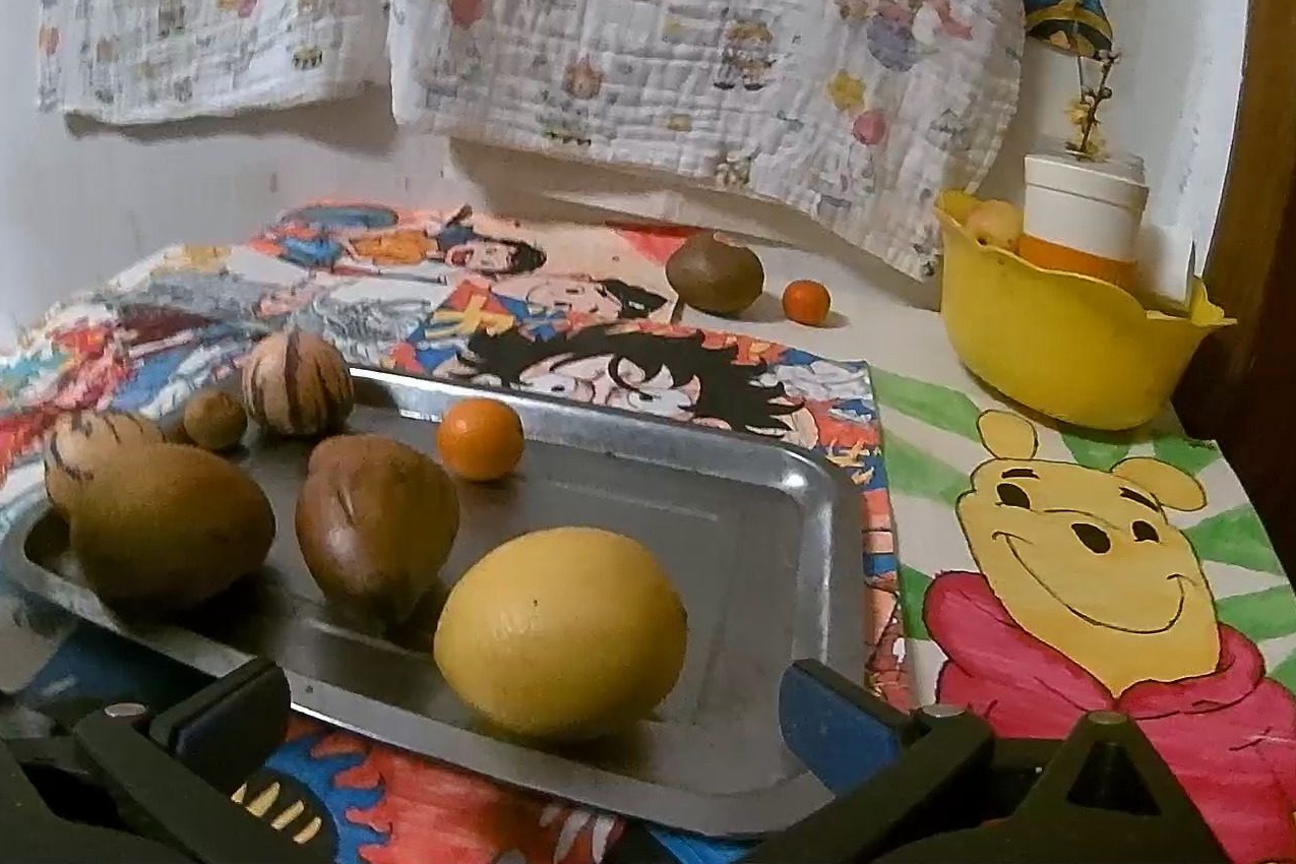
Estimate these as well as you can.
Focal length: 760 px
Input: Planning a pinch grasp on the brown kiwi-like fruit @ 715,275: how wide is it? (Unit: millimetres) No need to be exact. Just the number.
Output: 66
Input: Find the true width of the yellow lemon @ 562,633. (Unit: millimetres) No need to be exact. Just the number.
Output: 62
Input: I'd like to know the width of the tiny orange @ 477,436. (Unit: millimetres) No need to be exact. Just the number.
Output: 35
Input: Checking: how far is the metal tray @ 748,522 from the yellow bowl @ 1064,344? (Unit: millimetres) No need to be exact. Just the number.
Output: 230
